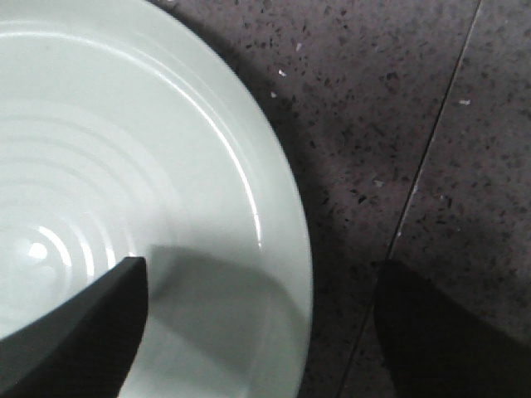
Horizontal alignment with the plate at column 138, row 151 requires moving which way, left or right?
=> Left
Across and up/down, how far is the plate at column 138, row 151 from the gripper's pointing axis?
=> Left: 5 cm, then up: 3 cm
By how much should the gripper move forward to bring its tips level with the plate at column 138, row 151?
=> Roughly 4 cm
